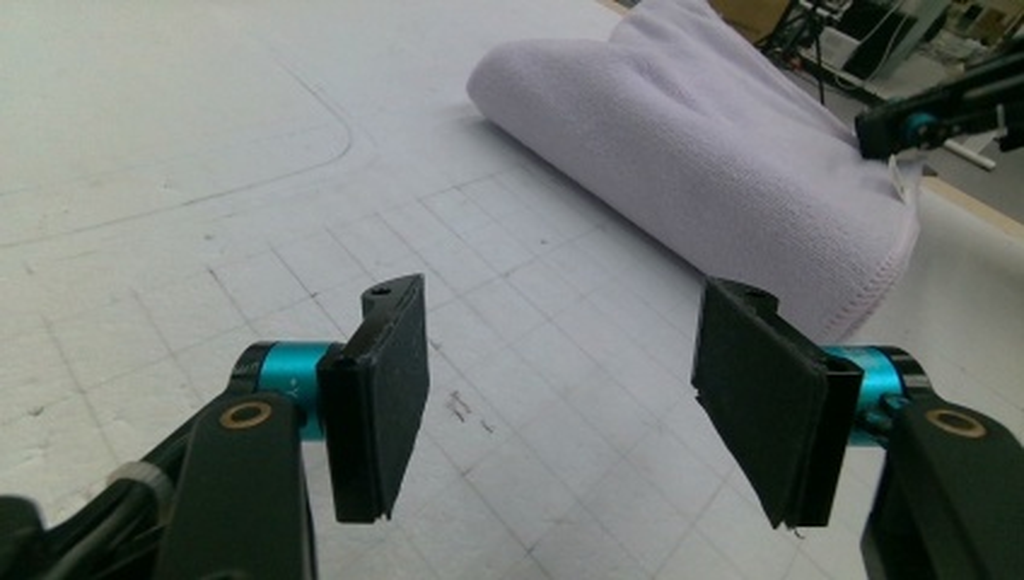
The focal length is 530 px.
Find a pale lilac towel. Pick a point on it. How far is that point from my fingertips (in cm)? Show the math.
Where the fingertips would meet: pixel (557, 324), depth ~ 11.4 cm
Pale lilac towel: pixel (660, 112), depth ~ 20.8 cm
Ahead = object depth - fingertip depth = 20.8 - 11.4 = 9.4 cm
Right of the fingertips ~ 4.9 cm
Down from the fingertips ~ -7.8 cm
Straight-line distance = sqrt(ahead**2 + right**2 + down**2) = sqrt(9.4**2 + 4.9**2 + (-7.8)**2) = 13.2 cm
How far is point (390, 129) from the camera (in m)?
0.235
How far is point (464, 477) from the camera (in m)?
0.131
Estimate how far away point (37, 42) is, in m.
0.213
